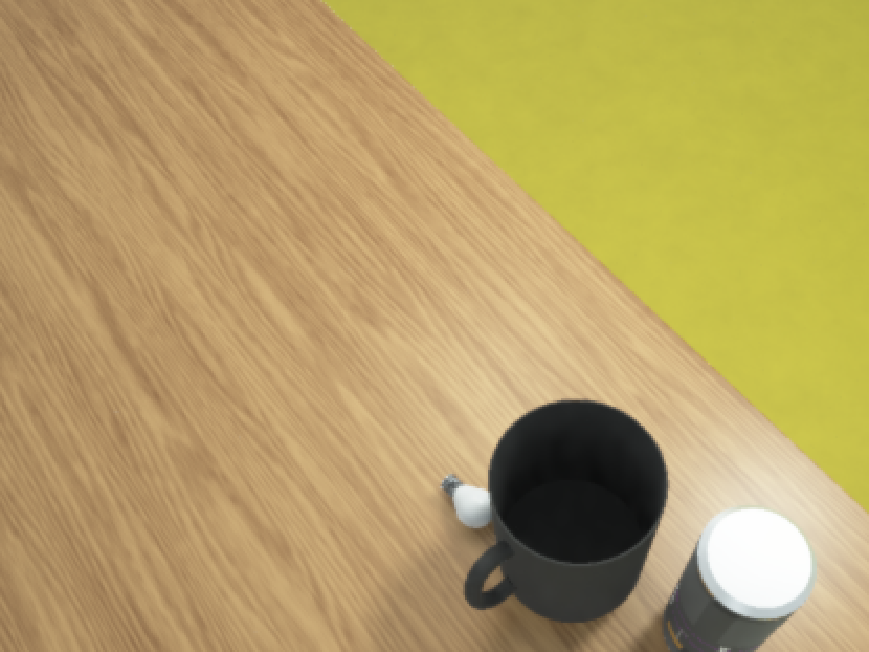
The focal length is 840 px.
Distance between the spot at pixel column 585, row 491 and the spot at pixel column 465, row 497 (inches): 3.0
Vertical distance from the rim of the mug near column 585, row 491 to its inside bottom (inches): 4.1
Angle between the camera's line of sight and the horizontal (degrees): 56
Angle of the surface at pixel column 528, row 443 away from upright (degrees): 0
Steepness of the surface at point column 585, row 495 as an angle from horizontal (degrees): 1
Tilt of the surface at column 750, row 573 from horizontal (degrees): 0
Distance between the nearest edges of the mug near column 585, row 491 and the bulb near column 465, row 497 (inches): 0.2
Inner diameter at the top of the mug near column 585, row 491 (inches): 3.5
